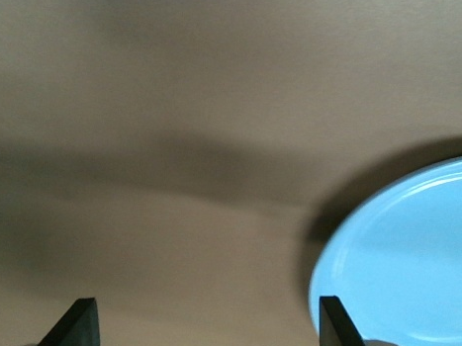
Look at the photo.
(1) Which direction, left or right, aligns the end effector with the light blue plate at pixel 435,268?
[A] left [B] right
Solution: [B] right
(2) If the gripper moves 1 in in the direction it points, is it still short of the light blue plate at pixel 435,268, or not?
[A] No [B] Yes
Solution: [B] Yes
